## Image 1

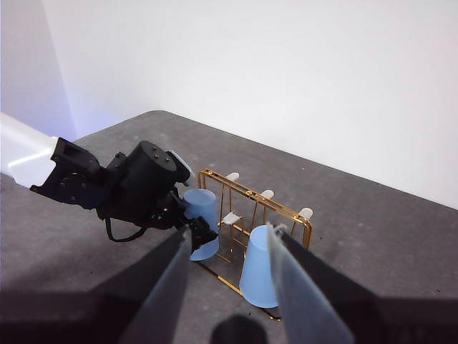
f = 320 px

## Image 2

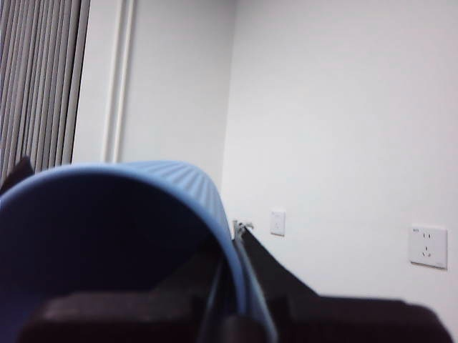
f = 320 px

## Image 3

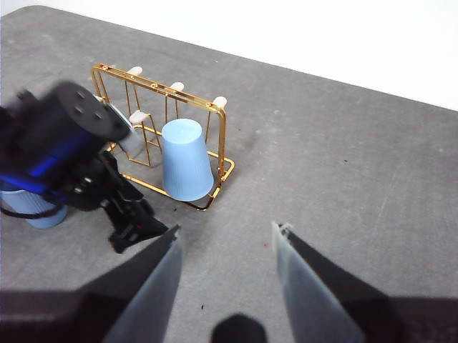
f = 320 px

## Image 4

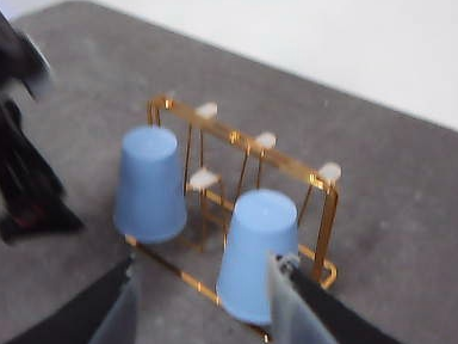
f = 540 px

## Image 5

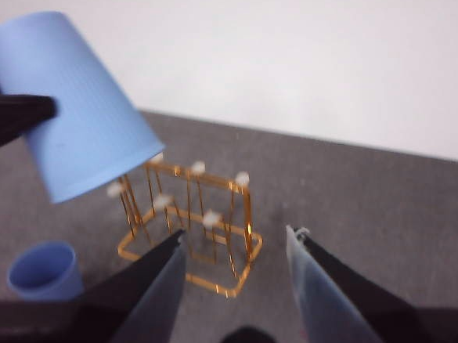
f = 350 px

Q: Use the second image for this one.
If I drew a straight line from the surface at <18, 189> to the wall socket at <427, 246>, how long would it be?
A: Roughly 87.9 cm in a straight line.
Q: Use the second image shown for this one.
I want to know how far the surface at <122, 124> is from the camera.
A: About 122.9 cm.
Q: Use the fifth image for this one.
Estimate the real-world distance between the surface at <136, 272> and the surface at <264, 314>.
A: Straight line: 46.5 cm.
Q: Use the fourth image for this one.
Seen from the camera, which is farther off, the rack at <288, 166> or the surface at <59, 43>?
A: The surface at <59, 43> lies farther out.
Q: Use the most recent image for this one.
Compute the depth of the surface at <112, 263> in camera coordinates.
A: Close to 59.8 cm.
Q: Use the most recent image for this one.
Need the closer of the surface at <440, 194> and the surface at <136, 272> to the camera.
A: Looks like the surface at <136, 272>.
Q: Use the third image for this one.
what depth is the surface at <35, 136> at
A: Around 27.0 cm.
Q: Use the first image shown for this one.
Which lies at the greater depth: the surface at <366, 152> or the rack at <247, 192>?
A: The surface at <366, 152> is the more distant one.
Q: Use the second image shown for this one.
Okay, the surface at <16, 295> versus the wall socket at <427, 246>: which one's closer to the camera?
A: The surface at <16, 295> is nearer.
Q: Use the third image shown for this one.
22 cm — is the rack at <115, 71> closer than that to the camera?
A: No.
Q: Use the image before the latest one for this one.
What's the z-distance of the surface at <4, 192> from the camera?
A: 43.7 cm or so.
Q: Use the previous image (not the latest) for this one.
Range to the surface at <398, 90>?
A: About 87.1 cm from the camera.
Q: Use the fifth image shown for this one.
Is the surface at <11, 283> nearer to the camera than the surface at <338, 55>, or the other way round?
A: The surface at <11, 283> is the nearer one.
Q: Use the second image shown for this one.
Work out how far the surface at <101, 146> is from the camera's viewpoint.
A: It's about 121.8 cm away.
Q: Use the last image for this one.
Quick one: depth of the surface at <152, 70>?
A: The camera is 94.5 cm from the surface at <152, 70>.
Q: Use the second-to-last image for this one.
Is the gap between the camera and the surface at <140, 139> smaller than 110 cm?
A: Yes.
